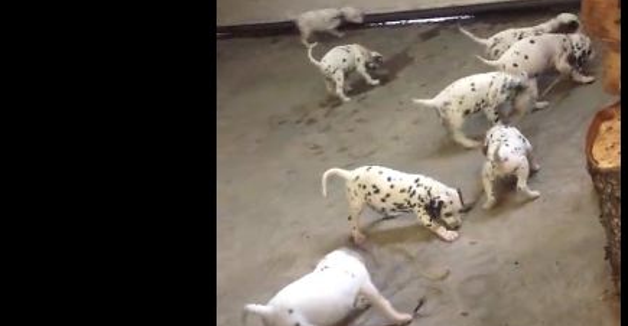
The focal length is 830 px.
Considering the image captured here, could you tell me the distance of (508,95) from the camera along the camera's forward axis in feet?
12.1

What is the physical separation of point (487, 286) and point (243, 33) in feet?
15.2

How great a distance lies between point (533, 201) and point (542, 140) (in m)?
0.58

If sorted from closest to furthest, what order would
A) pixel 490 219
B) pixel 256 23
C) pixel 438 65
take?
1. pixel 490 219
2. pixel 438 65
3. pixel 256 23

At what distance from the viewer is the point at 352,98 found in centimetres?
481

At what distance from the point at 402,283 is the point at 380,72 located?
7.80 ft

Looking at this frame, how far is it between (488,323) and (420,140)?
5.40 feet

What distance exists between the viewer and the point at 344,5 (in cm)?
608

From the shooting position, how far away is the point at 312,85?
5254mm

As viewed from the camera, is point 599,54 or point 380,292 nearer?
point 380,292

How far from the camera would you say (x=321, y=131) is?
4.48 metres

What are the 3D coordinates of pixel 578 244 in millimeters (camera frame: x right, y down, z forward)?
(859, 268, 2626)

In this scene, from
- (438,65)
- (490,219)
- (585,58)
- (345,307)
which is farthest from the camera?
(438,65)

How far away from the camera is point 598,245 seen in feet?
8.40

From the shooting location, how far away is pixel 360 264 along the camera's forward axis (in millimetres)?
2641

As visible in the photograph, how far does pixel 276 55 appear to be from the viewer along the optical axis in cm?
614

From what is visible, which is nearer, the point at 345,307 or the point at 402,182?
the point at 345,307

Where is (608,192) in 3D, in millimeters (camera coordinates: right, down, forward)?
(761, 77, 2076)

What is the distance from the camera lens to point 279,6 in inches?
258

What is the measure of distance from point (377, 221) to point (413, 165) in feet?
1.52

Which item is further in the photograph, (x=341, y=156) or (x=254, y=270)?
(x=341, y=156)

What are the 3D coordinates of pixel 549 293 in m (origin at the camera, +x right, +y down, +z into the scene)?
(0.71, 0.40, 2.45)

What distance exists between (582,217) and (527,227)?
0.20 m
